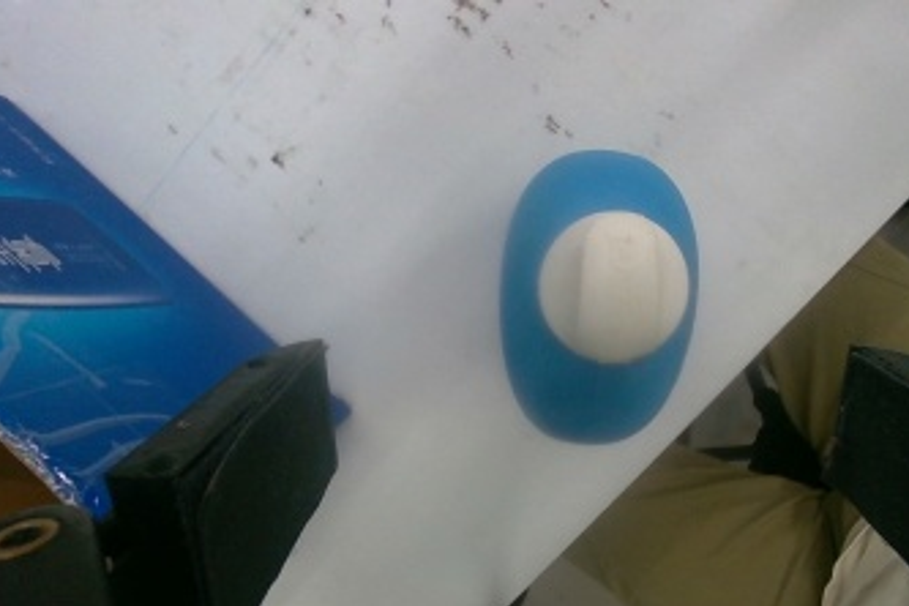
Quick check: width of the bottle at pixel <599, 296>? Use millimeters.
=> Close to 46 mm.
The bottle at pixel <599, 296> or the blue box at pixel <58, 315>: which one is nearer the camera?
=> The closer one is the bottle.
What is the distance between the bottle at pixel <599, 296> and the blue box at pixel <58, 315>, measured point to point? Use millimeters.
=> They're about 197 mm apart.
